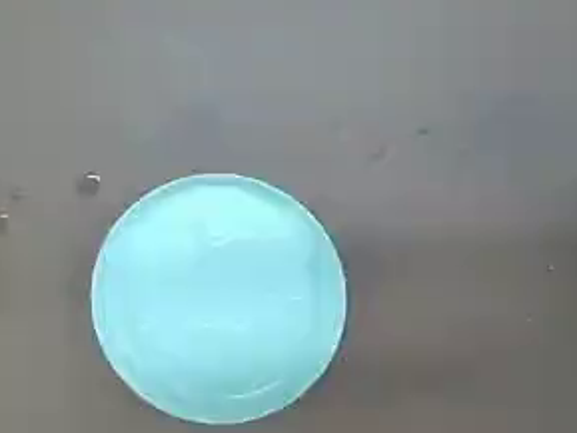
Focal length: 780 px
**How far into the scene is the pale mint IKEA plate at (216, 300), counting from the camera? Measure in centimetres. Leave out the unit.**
56.5

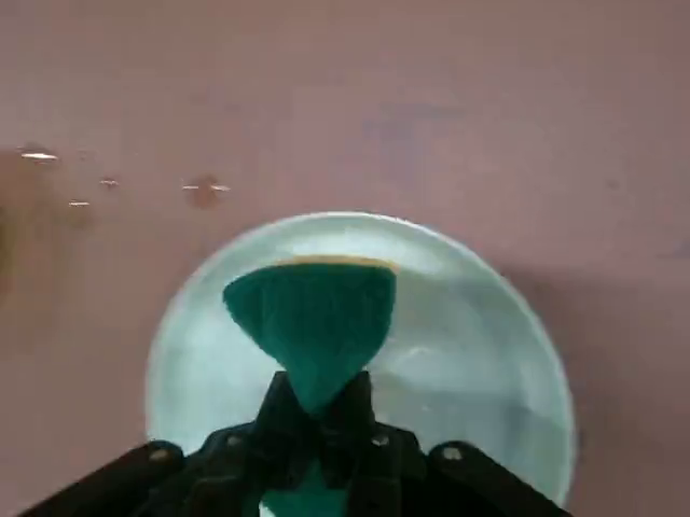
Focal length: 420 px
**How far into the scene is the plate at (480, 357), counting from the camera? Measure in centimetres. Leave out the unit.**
17.5

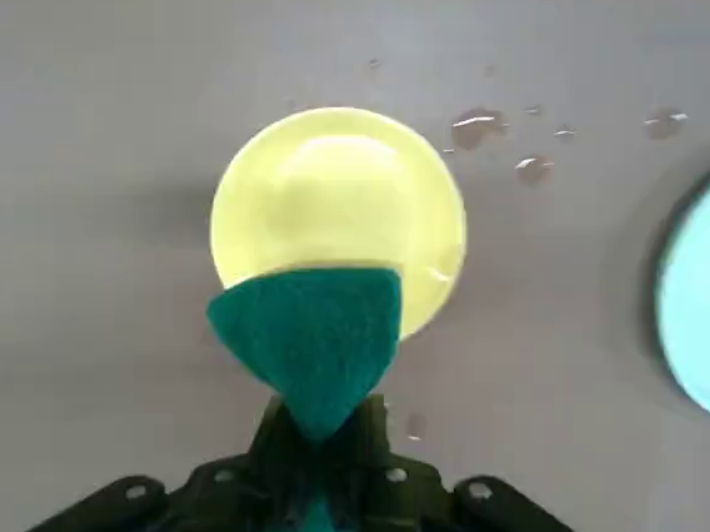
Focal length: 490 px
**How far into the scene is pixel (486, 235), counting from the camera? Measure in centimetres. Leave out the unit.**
27.4

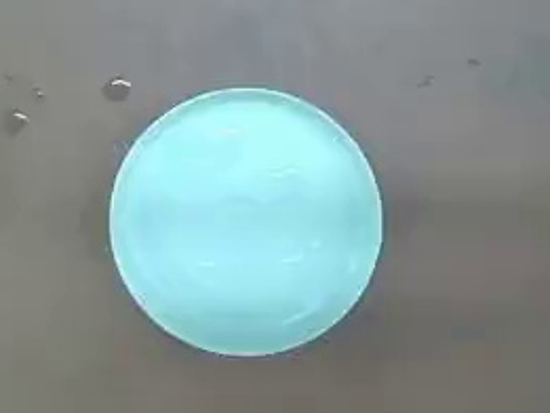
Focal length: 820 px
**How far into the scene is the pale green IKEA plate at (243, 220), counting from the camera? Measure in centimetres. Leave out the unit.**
56.4

